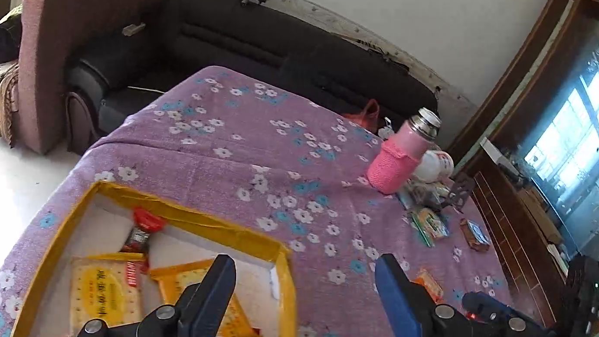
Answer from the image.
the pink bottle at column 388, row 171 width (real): 3.0 inches
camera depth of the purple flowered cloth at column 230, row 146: 16.3 inches
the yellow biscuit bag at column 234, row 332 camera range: 8.0 inches
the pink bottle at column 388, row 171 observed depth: 19.8 inches
